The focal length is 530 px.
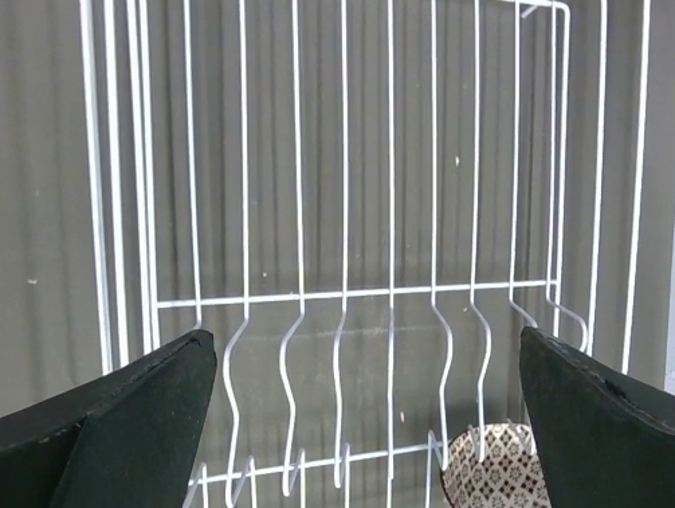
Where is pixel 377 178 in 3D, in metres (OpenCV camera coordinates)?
(0.027, -0.051, 0.354)

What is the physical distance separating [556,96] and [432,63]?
10.6 centimetres

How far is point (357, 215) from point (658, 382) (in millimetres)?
315

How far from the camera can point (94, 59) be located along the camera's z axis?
0.985ft

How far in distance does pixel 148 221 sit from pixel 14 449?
0.848 feet

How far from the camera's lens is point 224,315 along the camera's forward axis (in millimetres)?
331

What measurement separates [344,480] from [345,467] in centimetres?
1.3

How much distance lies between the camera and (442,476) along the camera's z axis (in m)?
0.315

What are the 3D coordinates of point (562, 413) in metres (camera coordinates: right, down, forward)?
(0.050, 0.035, 0.112)

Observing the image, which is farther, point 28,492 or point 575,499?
point 575,499

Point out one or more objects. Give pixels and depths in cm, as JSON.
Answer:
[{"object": "beige patterned bowl", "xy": [503, 495], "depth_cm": 35.6}]

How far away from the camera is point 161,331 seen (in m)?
0.321

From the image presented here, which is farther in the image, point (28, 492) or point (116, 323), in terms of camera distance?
point (116, 323)

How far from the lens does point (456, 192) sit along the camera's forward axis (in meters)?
0.371

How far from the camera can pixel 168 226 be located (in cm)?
31.8

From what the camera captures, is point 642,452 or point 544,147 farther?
point 544,147

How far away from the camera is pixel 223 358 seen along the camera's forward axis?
0.332 m

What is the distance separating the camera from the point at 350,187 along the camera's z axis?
34.9 centimetres
